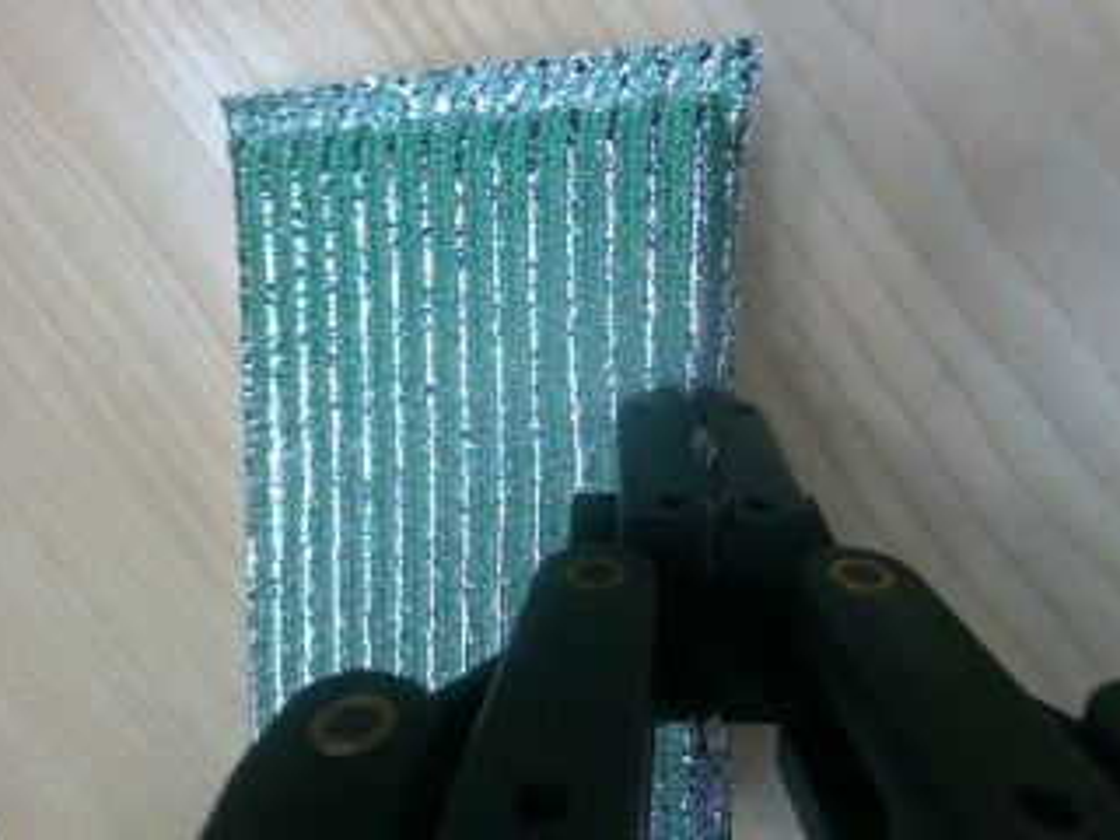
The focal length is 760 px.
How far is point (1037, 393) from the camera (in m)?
0.126
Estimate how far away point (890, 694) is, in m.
0.058
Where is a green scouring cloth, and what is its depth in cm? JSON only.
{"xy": [488, 204], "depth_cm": 11.7}
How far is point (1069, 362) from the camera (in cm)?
12.5
